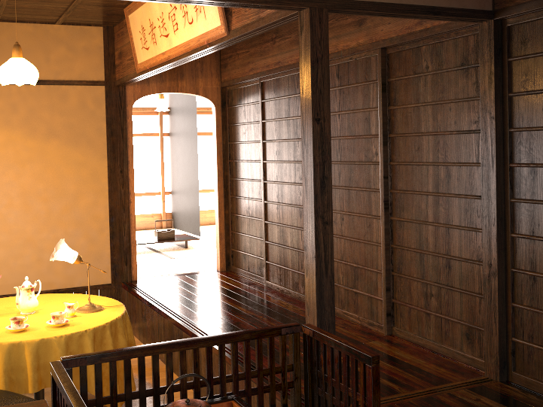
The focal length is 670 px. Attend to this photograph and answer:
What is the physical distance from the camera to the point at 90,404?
2778 millimetres

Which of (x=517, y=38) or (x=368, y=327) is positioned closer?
(x=517, y=38)

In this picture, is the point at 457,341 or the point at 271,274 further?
the point at 271,274

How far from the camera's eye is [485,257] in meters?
3.87

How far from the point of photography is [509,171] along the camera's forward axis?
12.3 ft

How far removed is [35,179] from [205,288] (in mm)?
1955

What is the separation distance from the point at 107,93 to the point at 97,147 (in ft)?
1.82

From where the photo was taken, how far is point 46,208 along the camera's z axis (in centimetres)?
640

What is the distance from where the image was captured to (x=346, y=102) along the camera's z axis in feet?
16.6

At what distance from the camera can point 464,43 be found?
399 cm

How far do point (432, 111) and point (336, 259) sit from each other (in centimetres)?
154

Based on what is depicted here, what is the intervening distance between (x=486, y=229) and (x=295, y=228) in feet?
7.37

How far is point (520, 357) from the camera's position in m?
3.79

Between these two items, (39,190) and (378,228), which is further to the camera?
(39,190)

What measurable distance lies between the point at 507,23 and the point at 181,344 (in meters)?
2.43

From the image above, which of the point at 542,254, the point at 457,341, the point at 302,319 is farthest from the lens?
the point at 302,319

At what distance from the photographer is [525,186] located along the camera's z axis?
12.0 ft

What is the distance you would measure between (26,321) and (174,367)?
1.45 m

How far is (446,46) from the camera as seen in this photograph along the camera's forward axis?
13.5ft

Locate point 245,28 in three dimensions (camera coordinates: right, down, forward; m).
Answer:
(-0.15, -1.01, 3.81)

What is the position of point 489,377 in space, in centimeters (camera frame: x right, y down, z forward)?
(123, 98, 390)

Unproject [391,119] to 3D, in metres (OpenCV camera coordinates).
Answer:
(0.83, -0.58, 4.66)

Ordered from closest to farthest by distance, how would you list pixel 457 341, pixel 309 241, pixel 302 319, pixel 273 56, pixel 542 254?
1. pixel 309 241
2. pixel 542 254
3. pixel 457 341
4. pixel 302 319
5. pixel 273 56
